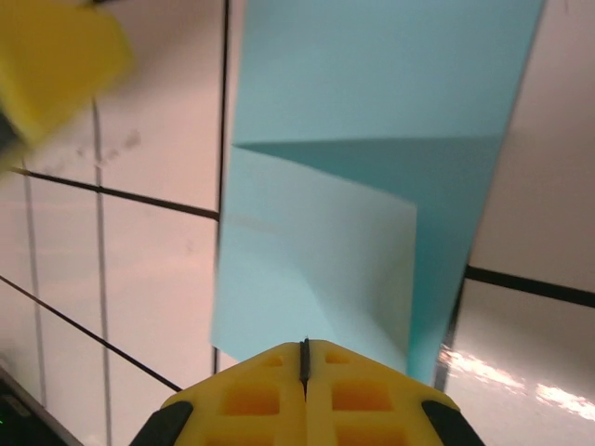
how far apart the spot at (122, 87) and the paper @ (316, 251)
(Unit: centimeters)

about 13.8 centimeters

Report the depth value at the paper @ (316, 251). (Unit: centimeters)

about 13.7 centimeters

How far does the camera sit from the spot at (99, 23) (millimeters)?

about 96 millimeters

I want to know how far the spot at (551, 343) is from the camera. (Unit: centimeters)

about 9.9 centimeters

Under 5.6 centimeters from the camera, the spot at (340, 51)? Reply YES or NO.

NO

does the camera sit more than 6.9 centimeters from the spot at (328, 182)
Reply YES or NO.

YES

